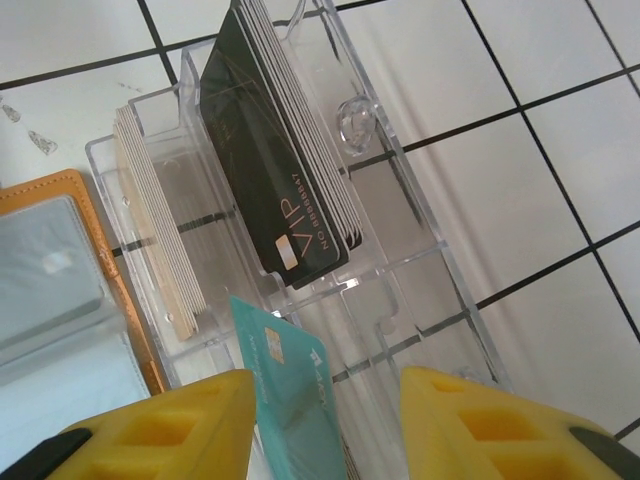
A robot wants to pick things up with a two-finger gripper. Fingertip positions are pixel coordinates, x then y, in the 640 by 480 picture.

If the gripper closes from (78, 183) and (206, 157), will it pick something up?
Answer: Yes

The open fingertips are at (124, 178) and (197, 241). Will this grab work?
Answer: No

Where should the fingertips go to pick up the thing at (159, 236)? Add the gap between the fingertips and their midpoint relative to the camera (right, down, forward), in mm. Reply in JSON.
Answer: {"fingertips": [[125, 244], [206, 217]], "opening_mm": 35, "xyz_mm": [-67, -6, 172]}

